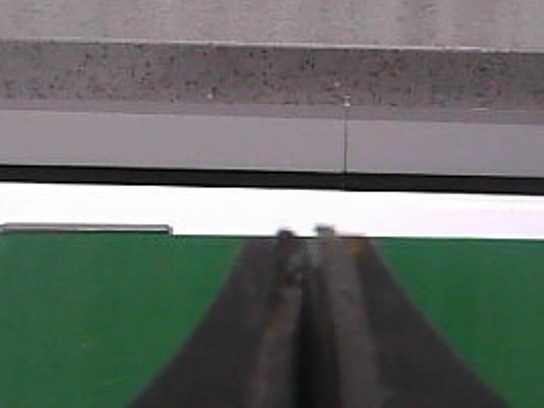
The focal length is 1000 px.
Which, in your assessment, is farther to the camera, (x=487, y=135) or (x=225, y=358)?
(x=487, y=135)

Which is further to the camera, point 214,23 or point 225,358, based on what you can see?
point 214,23

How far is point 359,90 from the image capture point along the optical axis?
1.968ft

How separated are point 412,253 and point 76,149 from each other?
0.289m

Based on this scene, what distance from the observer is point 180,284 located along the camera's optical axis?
401 millimetres

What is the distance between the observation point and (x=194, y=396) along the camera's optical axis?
0.084m

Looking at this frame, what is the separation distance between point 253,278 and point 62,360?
26.3 centimetres

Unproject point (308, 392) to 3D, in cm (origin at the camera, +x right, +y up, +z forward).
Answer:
(0.4, -2.0, 11.3)

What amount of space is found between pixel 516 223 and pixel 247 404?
52.9 centimetres

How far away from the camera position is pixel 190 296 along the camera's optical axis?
39.3cm

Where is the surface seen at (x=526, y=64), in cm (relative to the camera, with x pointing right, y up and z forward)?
(15.1, 8.2, 58.3)

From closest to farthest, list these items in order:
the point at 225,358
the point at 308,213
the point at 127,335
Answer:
1. the point at 225,358
2. the point at 127,335
3. the point at 308,213

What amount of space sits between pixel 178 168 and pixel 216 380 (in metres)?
0.558

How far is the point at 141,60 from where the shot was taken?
59.6cm

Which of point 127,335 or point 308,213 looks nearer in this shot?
point 127,335

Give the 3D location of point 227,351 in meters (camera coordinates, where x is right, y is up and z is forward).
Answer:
(-0.004, -0.013, 0.092)

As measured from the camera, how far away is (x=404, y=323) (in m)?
0.098

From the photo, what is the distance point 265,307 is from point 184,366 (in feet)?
0.046

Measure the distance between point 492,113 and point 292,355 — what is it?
1.737 feet

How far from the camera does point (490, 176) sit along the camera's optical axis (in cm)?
63.0

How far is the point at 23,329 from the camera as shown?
1.230 feet

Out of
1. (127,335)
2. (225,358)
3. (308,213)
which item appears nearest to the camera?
(225,358)

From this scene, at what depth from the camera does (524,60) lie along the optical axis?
58.2cm
